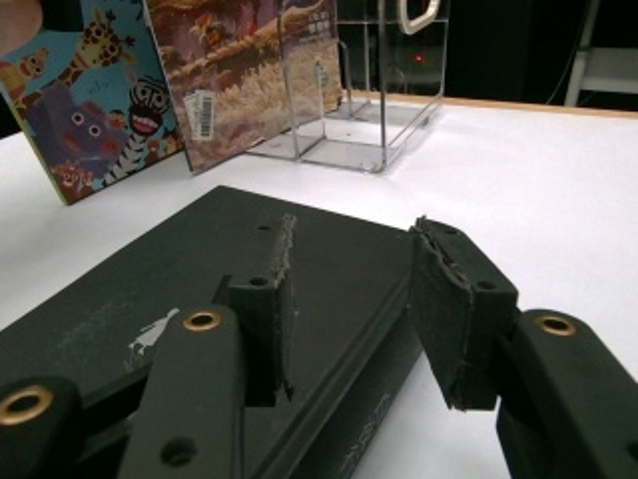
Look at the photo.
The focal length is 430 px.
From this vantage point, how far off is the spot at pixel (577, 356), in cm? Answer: I'd estimate 6.2 cm.
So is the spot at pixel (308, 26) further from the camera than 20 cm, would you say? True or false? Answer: true
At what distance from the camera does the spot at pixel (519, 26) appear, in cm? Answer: Close to 143.0 cm.
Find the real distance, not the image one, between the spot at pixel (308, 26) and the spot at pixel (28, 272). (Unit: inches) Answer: Looks like 12.0 in.
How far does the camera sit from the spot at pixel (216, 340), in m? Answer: I'd say 0.067 m.
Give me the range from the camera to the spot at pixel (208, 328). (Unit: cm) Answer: 7.0 cm, roughly.
